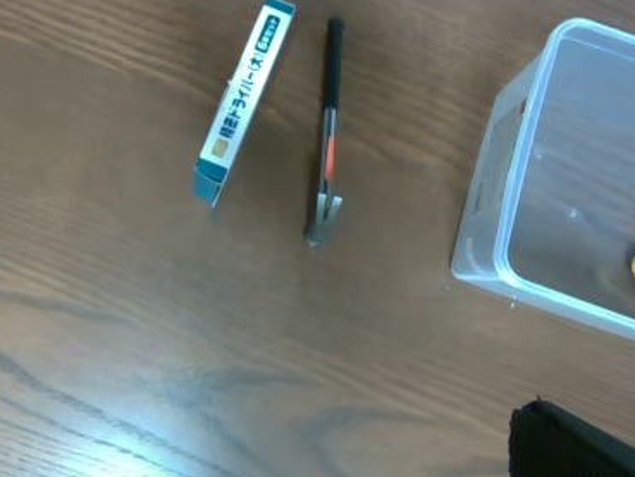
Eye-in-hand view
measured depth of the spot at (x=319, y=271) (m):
0.434
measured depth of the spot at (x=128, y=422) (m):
0.390
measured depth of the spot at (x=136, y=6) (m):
0.435
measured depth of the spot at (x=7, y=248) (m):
0.389
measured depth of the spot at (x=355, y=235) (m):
0.443
